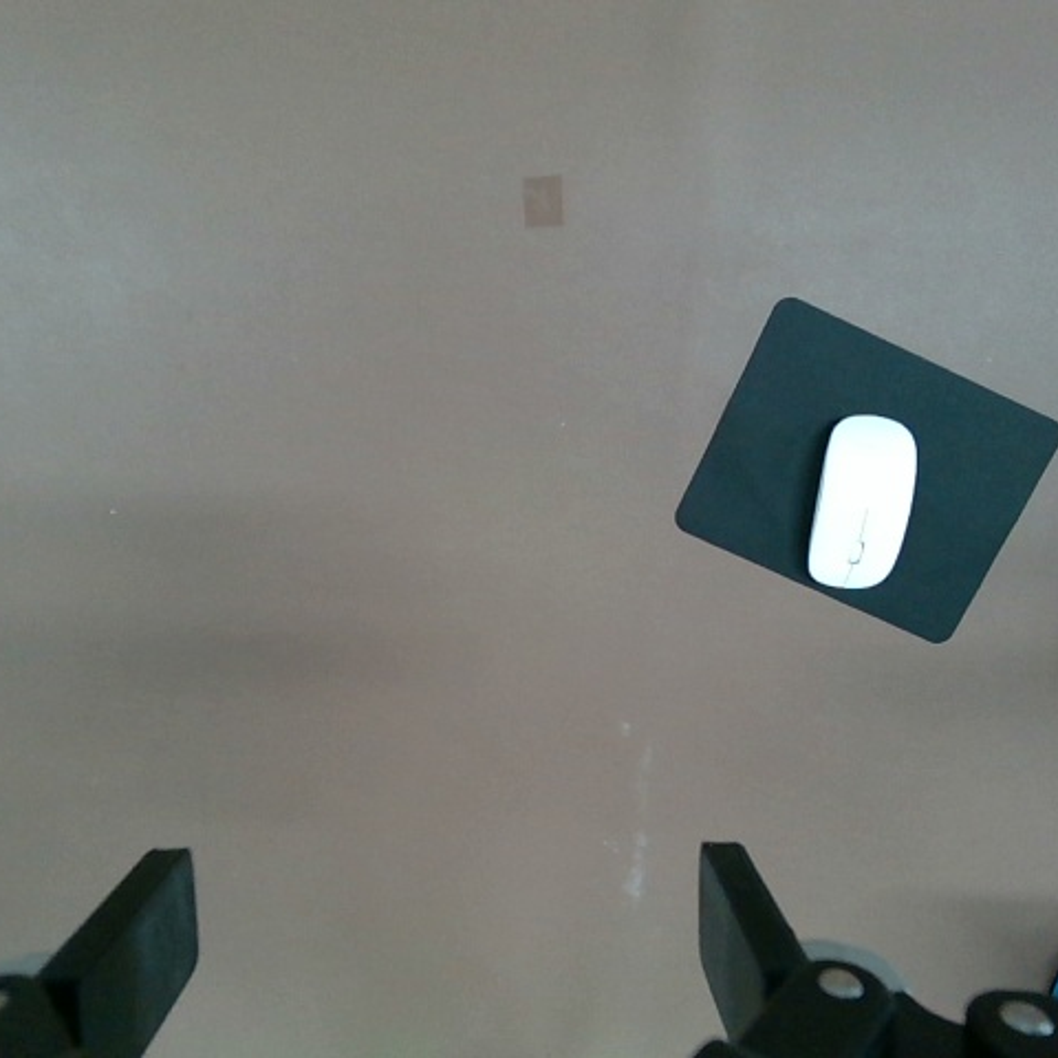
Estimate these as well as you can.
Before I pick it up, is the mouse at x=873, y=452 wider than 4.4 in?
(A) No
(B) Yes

A

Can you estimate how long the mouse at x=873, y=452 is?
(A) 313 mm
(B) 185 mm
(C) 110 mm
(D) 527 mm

C

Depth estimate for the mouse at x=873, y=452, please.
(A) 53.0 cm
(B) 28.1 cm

A

